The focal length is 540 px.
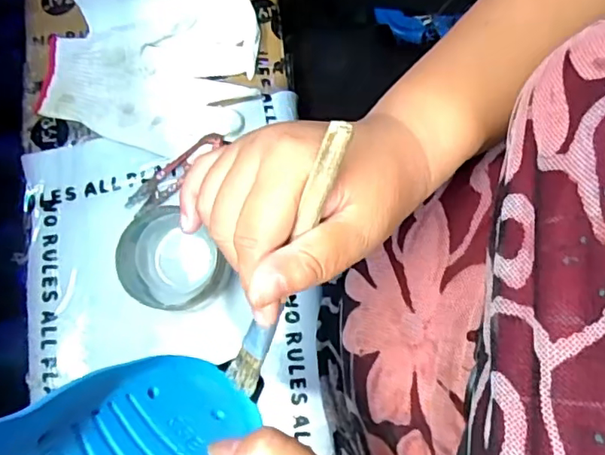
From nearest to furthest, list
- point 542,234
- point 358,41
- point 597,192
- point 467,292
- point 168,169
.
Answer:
point 597,192
point 542,234
point 467,292
point 168,169
point 358,41

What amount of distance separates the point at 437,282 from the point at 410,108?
98mm

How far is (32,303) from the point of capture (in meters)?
0.474

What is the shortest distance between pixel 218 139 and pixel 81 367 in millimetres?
226

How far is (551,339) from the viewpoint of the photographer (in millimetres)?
190

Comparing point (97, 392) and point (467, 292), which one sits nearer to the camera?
point (97, 392)

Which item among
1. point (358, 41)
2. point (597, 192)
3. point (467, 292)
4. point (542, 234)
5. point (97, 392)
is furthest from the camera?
point (358, 41)

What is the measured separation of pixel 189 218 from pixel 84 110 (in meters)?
0.284

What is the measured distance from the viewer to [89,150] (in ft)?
1.655

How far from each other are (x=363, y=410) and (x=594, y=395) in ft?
0.606

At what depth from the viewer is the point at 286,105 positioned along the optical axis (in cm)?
51.5

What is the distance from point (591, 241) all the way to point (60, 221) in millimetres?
442

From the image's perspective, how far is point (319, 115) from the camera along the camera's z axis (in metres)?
0.584

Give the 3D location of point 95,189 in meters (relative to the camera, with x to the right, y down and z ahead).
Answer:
(-0.188, -0.035, 0.499)

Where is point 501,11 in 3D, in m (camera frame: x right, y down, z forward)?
(0.108, -0.117, 0.286)

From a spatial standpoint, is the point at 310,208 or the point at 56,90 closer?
the point at 310,208

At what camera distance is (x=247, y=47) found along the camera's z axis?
51.1 cm

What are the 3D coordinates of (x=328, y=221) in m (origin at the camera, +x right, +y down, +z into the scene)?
(0.011, -0.002, 0.233)

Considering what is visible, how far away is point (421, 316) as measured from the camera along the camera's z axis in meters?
0.305

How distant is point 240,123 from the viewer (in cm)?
50.1

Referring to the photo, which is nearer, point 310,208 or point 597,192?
point 597,192

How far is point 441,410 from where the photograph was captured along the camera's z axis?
0.933 feet

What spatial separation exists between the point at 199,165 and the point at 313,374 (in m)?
0.245
